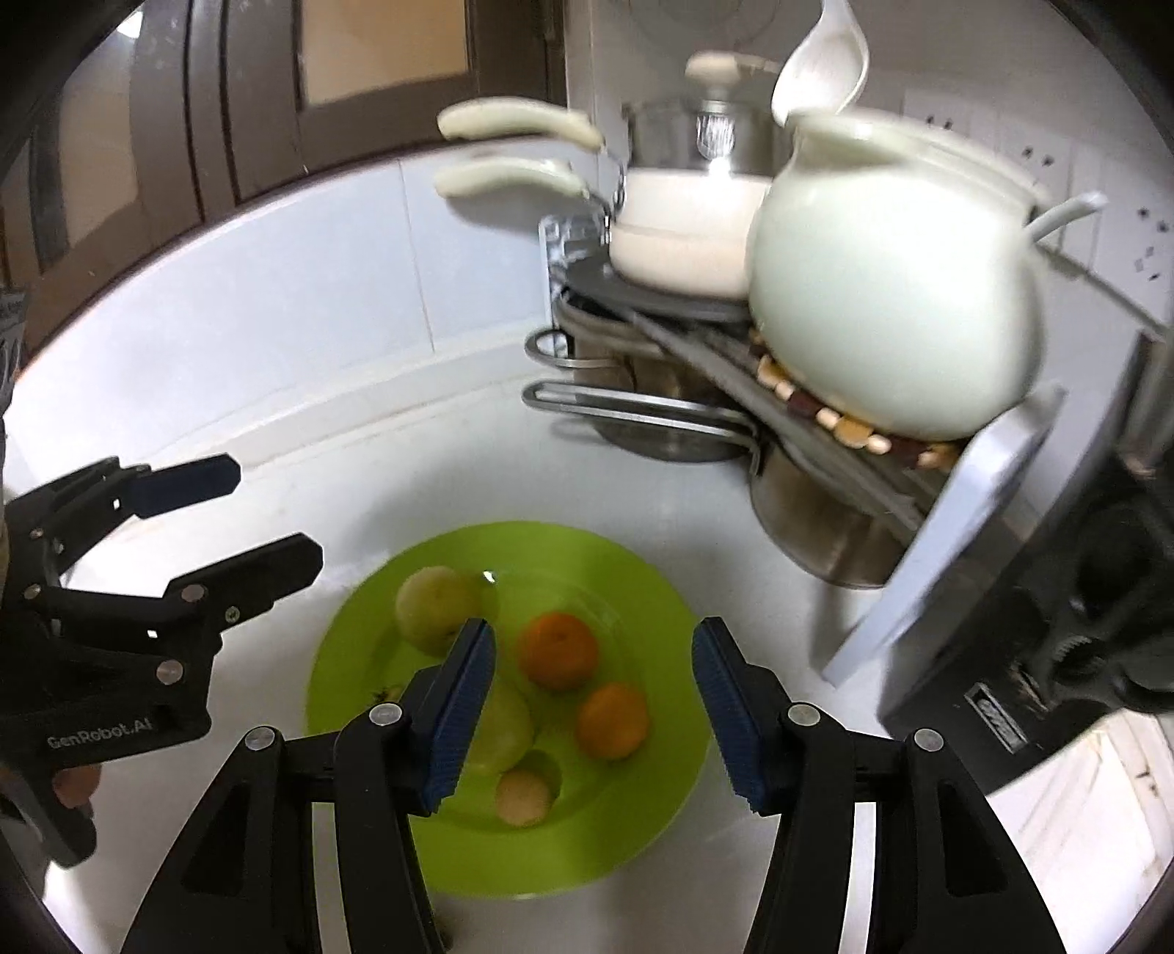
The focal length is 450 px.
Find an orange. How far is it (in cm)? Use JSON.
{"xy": [556, 647], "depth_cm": 20.4}
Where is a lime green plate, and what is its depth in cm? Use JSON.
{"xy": [609, 809], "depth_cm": 16.7}
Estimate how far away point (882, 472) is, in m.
0.16
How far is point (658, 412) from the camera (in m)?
0.29
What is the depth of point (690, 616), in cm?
23.2
